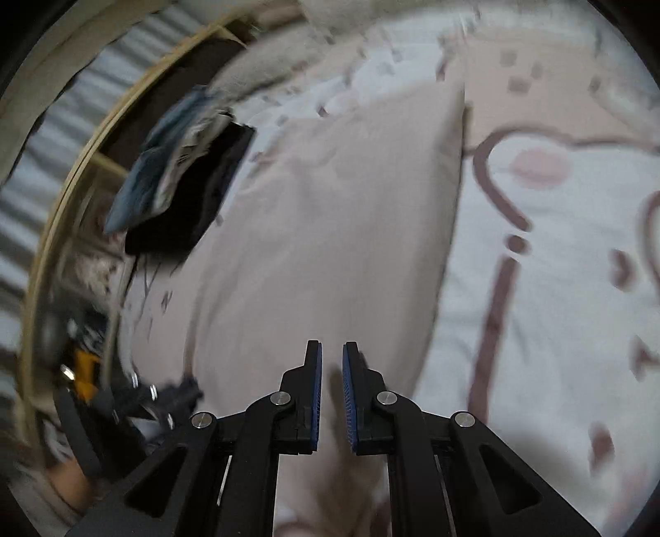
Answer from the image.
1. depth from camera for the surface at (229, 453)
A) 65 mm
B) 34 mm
A
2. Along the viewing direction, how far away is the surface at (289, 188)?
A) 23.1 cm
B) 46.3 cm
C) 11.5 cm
A
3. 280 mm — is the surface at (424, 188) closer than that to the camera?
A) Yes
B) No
A
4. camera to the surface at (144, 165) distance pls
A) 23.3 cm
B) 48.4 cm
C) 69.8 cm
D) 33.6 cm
A
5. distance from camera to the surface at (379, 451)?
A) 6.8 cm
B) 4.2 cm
A
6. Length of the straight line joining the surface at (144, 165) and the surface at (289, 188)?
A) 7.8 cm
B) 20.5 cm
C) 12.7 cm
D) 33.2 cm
B
